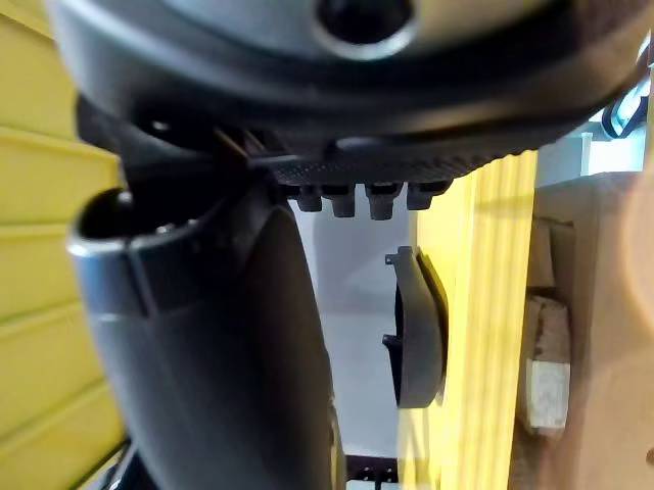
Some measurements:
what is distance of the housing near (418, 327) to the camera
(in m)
Looks like 0.279 m.
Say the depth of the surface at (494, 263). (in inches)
8.8 in or so.
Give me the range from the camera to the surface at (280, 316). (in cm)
About 6.4 cm.
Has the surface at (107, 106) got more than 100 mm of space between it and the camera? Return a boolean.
false
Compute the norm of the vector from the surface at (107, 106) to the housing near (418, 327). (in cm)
My estimate is 26.8 cm.
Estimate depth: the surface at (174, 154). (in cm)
About 6.0 cm from the camera.
